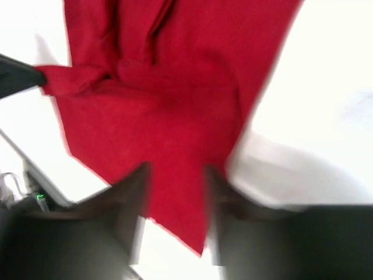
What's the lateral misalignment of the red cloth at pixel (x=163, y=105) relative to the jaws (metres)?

0.014 left

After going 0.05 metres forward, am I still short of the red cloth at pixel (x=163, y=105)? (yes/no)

yes

